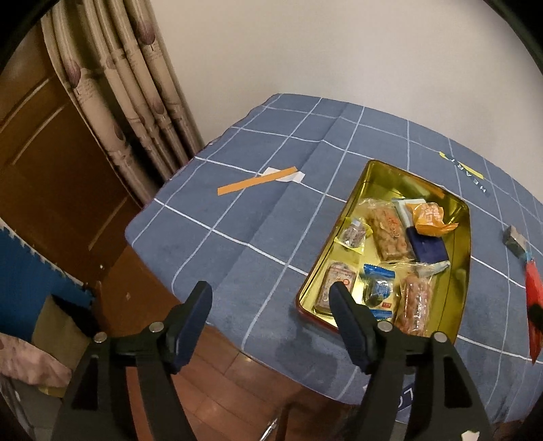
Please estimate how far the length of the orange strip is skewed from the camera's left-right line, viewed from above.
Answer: Roughly 14°.
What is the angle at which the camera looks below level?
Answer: Roughly 54°.
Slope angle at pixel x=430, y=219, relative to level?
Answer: Roughly 12°.
